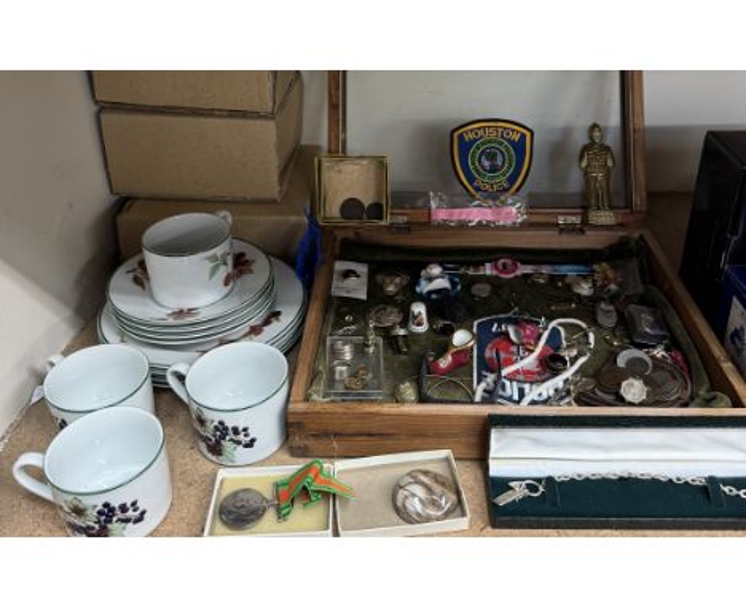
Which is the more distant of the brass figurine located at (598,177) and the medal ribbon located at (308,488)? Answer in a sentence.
In terms of distance to the camera, between the brass figurine located at (598,177) and the medal ribbon located at (308,488) the larger belongs to the brass figurine.
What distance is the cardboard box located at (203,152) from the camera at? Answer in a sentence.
Relative to the camera, the cardboard box located at (203,152) sits at a depth of 1120 millimetres.
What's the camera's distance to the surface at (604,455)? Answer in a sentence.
In this image, the depth of the surface at (604,455) is roughly 911 millimetres.
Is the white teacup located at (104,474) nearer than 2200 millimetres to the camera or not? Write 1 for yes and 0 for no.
1
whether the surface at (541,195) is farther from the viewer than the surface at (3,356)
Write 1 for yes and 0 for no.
1
